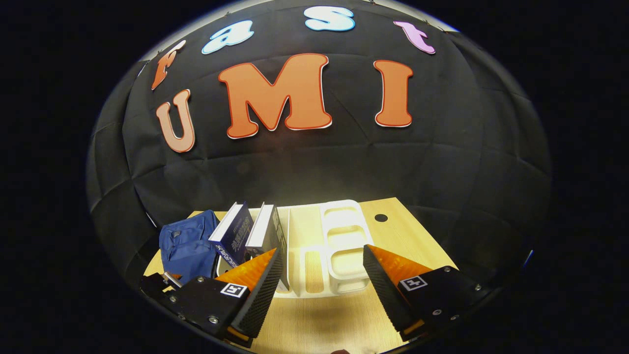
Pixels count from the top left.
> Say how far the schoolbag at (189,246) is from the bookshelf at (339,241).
0.503 m.
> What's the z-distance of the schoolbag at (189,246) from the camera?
0.369 m.
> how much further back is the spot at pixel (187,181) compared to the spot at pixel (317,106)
0.109 m.
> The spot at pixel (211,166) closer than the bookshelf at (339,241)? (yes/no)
No.
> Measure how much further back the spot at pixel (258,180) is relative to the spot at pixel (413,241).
0.166 m.
